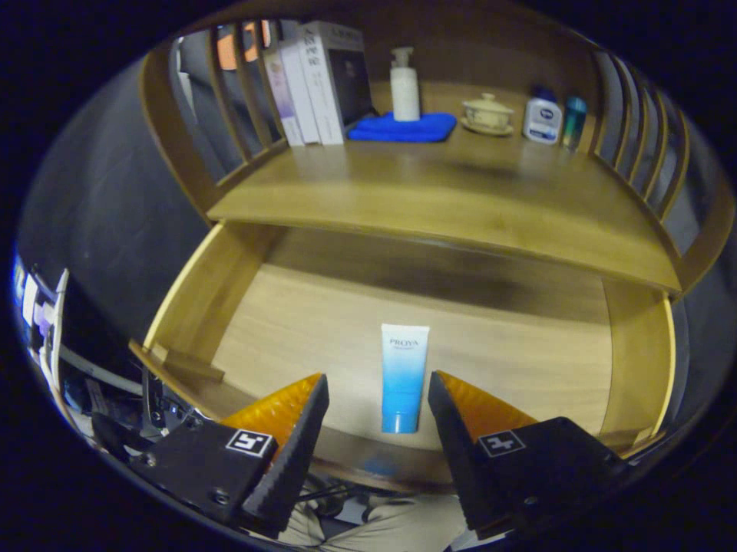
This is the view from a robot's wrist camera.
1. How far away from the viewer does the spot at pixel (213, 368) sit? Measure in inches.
9.2 inches
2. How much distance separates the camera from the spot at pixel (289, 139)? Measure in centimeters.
32.5 centimeters
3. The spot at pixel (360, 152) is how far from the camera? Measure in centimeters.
27.7 centimeters
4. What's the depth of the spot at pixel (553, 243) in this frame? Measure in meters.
0.142 meters
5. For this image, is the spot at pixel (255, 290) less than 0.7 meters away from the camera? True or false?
true
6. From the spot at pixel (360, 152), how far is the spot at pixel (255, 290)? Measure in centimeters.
24.9 centimeters
